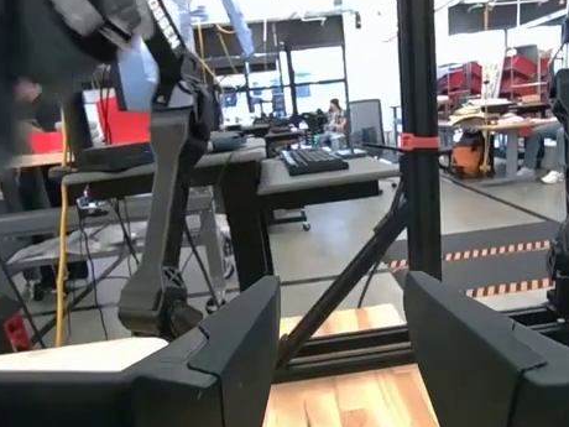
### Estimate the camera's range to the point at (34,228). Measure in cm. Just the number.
227.9

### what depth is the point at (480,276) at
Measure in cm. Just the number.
230.7

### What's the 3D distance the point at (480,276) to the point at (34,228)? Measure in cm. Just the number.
255.8

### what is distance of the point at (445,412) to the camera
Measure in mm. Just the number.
80

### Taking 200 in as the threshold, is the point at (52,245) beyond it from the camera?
nope

